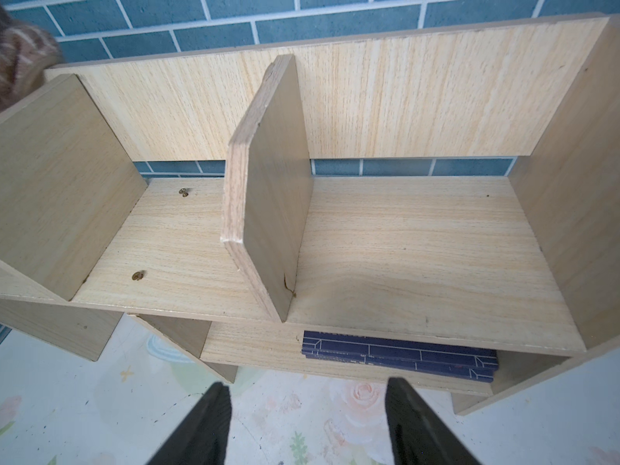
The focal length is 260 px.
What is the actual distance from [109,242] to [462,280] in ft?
1.019

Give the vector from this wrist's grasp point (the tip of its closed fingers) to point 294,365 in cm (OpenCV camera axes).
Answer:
(-1.5, 8.8, 19.8)

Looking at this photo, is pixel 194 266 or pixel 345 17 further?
pixel 345 17

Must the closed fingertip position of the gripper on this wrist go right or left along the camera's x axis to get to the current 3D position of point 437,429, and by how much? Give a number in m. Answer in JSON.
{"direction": "right", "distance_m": 0.035}

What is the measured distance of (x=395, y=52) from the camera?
18.0 centimetres

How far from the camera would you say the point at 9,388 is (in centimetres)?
42.6

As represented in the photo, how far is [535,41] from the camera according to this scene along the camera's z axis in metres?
0.170

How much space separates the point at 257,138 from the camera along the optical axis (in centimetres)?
13.1

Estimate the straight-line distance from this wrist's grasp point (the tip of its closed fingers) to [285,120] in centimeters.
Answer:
14.6

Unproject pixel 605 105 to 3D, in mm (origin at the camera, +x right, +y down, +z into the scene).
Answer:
(171, -69, 161)

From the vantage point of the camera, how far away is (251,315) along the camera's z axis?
192mm

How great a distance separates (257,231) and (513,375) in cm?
25.5

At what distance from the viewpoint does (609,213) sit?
154 mm

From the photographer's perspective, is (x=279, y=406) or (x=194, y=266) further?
(x=279, y=406)

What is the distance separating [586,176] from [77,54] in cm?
64.4

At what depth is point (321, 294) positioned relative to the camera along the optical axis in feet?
0.648

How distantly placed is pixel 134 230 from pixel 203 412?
0.236m

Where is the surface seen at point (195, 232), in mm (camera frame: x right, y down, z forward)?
(-109, 1, 246)

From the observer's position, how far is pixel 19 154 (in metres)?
0.172

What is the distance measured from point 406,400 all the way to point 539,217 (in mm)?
206

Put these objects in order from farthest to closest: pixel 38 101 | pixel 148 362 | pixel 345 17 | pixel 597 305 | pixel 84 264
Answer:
pixel 148 362, pixel 345 17, pixel 84 264, pixel 38 101, pixel 597 305

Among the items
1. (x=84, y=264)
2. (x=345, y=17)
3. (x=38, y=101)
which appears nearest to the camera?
(x=38, y=101)

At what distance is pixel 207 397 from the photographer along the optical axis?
0.080 meters

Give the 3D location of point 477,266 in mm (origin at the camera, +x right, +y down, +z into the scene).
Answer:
(127, 24, 202)

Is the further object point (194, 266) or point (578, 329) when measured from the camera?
point (194, 266)

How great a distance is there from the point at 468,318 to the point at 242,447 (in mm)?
344

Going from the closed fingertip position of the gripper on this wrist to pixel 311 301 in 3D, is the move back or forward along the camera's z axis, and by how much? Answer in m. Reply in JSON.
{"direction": "forward", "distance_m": 0.101}
